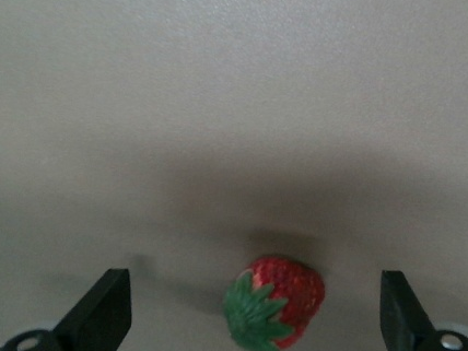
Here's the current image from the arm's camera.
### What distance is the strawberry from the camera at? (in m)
0.149 m

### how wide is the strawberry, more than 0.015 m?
yep

